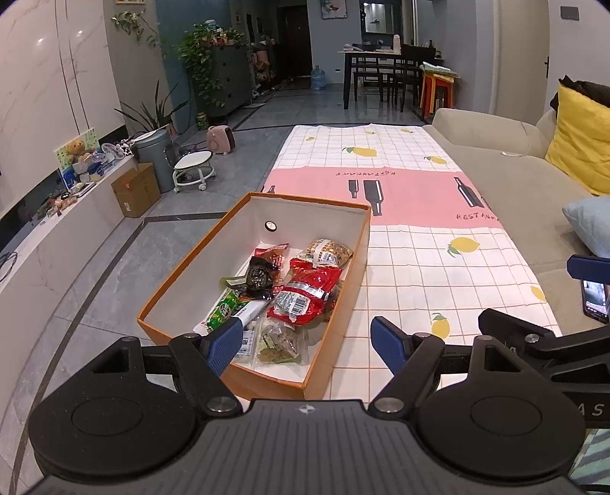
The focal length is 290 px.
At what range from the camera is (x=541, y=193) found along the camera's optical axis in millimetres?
655

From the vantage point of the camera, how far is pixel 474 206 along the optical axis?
2.007 feet

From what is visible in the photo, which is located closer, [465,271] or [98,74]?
[465,271]

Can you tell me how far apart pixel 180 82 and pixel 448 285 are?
10.219 feet

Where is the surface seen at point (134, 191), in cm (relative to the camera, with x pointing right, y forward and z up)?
(-104.1, 147.6, 37.9)

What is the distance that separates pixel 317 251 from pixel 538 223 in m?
0.597

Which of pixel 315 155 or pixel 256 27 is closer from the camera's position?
pixel 315 155

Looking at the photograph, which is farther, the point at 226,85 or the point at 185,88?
the point at 226,85

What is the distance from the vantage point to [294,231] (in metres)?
0.514

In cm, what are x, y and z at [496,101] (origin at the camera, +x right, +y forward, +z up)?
(185.8, 201.5, 149.4)

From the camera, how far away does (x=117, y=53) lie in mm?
1406

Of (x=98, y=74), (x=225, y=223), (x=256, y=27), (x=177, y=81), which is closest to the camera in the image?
(x=225, y=223)

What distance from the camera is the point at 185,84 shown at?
2.482 m

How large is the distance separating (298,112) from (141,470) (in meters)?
3.586

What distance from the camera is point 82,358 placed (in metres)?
0.791

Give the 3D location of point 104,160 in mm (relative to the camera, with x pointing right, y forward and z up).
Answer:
(-1310, 1437, 611)

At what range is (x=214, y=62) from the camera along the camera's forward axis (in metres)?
2.495

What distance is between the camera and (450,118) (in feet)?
3.506

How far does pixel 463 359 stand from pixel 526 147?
4.593 ft

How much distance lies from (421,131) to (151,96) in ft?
7.298

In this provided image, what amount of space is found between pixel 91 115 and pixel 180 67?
4.527ft

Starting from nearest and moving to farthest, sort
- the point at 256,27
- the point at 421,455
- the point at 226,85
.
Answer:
the point at 421,455 → the point at 226,85 → the point at 256,27

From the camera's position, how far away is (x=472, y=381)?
0.201 ft
